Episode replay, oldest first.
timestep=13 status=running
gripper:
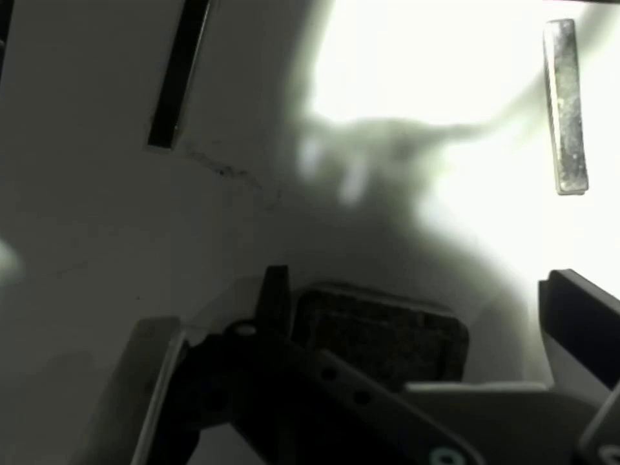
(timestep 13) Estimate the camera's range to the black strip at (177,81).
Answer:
193 millimetres.
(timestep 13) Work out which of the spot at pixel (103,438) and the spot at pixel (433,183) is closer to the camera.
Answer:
The spot at pixel (103,438).
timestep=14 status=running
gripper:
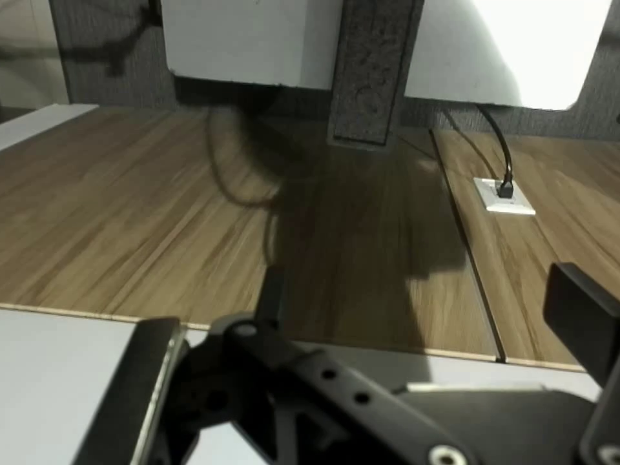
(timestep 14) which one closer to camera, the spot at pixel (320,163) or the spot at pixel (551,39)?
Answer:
The spot at pixel (551,39).
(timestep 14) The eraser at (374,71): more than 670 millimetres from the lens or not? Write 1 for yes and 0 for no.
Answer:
0
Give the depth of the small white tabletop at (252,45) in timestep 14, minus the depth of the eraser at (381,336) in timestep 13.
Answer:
185 millimetres.
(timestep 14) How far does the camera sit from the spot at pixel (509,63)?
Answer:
327 millimetres.
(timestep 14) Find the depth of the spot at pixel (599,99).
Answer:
1177 millimetres.
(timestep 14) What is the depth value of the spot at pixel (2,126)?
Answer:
1181 millimetres.
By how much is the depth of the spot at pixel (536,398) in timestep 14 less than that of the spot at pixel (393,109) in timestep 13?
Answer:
86 millimetres.
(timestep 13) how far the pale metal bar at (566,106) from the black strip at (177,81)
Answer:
150 millimetres.
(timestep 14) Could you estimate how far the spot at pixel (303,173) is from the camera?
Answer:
959 millimetres.
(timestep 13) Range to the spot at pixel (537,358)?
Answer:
162 millimetres.
